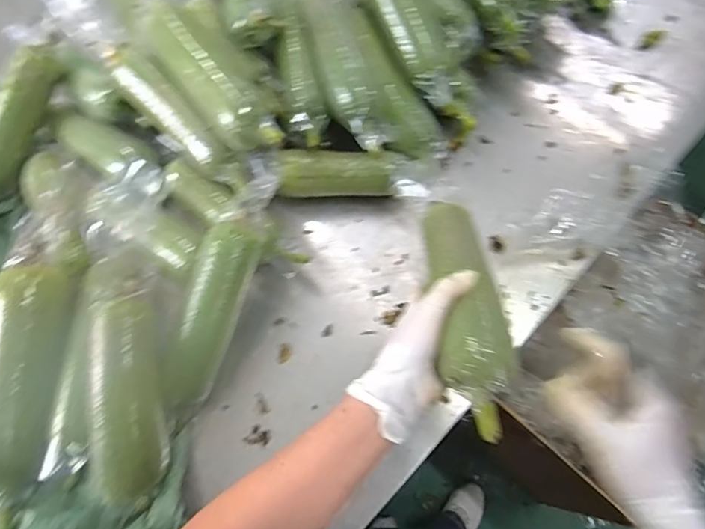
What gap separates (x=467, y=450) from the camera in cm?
118.9

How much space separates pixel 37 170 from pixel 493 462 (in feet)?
3.750

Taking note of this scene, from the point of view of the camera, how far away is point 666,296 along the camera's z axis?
2.519 ft

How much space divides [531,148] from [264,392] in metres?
0.480

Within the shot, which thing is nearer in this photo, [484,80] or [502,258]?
[502,258]

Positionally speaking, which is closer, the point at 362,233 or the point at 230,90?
the point at 230,90

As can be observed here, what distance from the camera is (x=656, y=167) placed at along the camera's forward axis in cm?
61.4

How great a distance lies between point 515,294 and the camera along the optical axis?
1.881ft

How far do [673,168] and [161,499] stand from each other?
0.728 metres

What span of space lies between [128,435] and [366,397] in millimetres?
269

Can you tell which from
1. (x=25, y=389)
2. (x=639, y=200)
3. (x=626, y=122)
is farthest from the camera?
(x=626, y=122)

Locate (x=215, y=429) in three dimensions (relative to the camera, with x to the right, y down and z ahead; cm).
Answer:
(-15.3, 18.5, 54.2)

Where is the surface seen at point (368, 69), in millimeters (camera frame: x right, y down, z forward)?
(20, -241, 594)

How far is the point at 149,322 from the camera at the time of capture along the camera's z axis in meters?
0.503

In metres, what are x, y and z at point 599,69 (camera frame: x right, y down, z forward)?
(0.372, -0.292, 0.701)

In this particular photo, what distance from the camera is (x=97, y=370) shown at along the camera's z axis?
484mm

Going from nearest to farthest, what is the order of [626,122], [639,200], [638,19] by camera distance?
[639,200]
[626,122]
[638,19]

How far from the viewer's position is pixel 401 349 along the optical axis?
37.5cm

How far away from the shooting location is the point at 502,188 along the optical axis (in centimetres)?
62.9

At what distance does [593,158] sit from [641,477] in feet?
1.467

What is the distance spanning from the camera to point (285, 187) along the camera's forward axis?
0.610 m

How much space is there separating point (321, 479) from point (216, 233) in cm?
28.3
